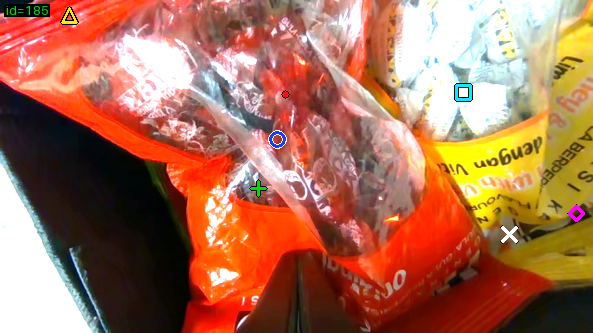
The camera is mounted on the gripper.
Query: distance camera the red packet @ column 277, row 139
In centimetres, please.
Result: 6.8 cm
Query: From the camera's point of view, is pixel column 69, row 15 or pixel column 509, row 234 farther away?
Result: pixel column 509, row 234
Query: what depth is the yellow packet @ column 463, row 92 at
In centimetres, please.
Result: 7.9 cm
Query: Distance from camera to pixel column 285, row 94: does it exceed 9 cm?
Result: no
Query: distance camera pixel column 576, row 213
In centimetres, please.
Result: 8.1 cm
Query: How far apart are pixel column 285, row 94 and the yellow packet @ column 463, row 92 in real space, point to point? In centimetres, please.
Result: 4.8 cm
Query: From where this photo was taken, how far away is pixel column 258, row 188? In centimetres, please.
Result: 8.5 cm
